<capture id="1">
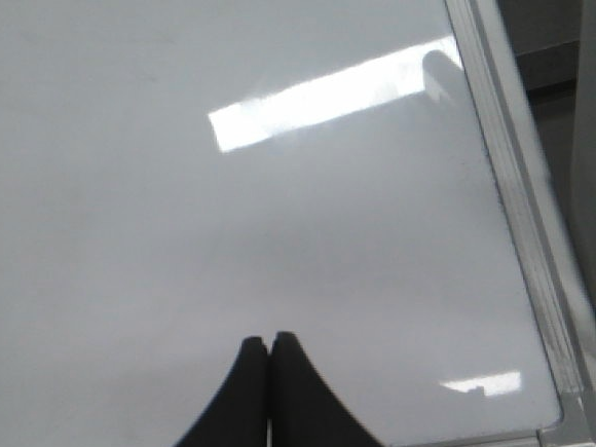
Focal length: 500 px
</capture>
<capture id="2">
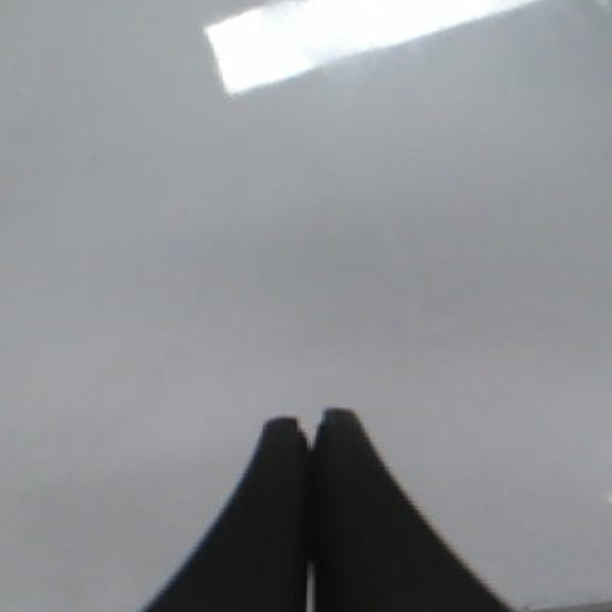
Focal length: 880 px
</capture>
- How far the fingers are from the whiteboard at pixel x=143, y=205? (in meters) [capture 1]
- 0.149m, roughly.
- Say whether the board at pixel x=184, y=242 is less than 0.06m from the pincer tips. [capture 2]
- No
